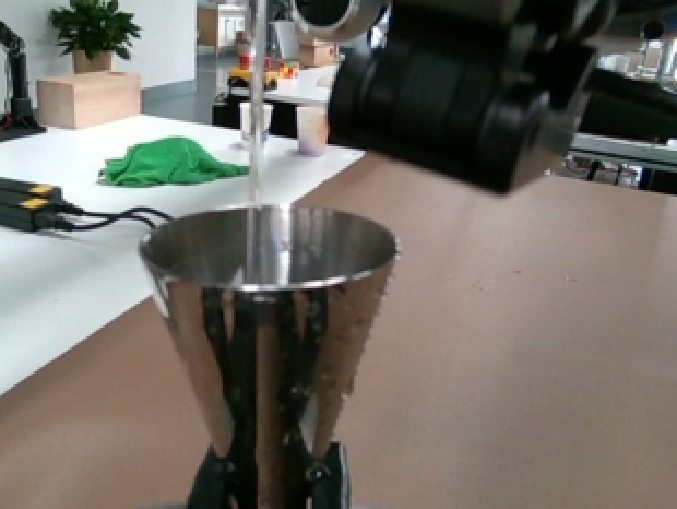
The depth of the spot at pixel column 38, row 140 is 121 centimeters.
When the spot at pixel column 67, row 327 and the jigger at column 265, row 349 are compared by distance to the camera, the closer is the jigger at column 265, row 349.
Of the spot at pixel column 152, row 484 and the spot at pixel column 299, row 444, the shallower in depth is the spot at pixel column 299, row 444.
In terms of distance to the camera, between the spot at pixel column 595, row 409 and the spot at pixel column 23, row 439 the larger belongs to the spot at pixel column 595, row 409.
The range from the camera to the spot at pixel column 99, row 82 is 139 centimeters.
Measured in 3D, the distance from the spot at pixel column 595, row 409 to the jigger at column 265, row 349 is 50 centimeters.
